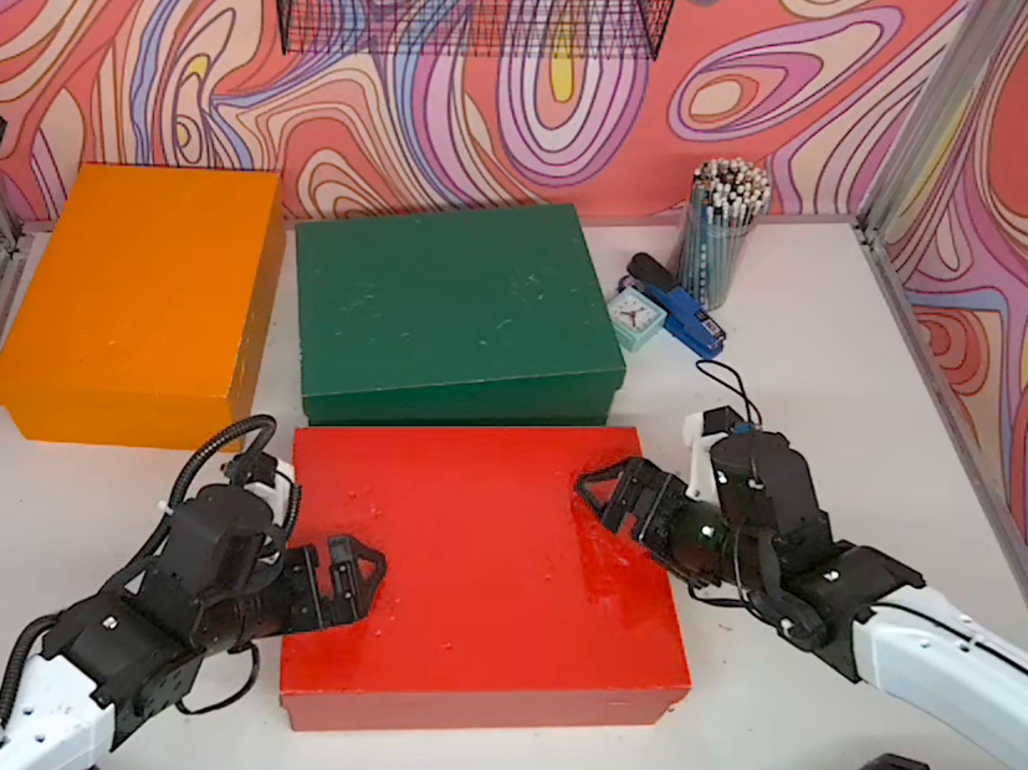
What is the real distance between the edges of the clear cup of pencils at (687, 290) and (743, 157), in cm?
16.9
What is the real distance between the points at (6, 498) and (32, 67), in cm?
50.1
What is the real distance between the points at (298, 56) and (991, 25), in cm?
77.7
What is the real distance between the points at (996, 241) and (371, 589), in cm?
80.7
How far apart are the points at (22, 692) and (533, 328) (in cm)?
60.4
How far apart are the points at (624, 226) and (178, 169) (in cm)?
59.5
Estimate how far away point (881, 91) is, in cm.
112.0
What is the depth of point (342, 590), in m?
0.713
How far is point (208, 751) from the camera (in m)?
0.827
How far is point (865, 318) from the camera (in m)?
1.133
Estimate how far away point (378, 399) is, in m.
0.925
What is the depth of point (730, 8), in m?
1.026
